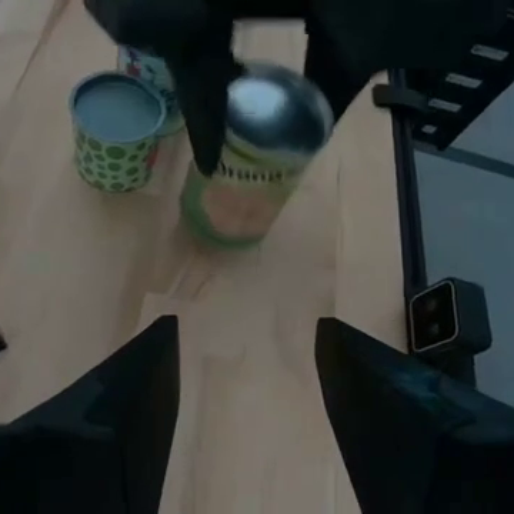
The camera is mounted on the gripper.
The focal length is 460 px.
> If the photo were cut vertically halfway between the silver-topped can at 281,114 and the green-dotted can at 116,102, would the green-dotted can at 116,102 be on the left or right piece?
Left.
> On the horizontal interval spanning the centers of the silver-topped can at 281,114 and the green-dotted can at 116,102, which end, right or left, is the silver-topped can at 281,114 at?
Right.
